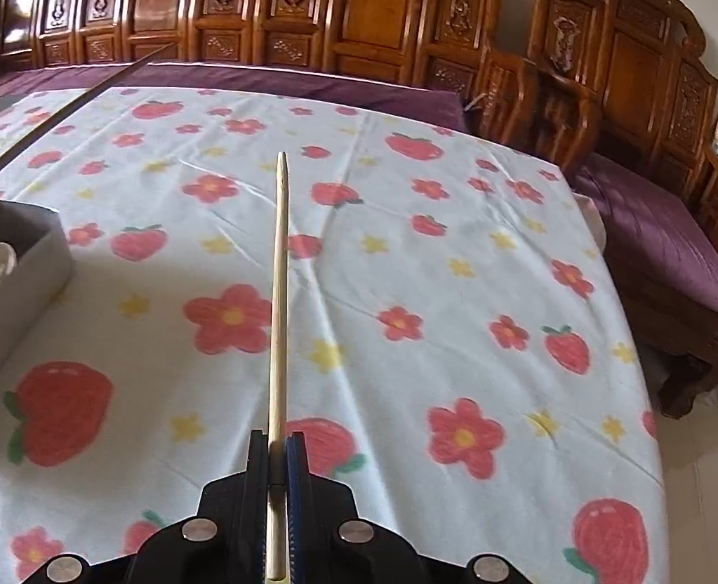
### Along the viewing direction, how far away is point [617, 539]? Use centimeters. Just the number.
22.3

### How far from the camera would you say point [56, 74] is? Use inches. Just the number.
42.8

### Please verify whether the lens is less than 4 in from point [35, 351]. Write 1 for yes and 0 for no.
0

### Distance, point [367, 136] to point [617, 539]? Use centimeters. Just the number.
53.5

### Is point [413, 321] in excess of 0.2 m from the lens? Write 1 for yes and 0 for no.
1

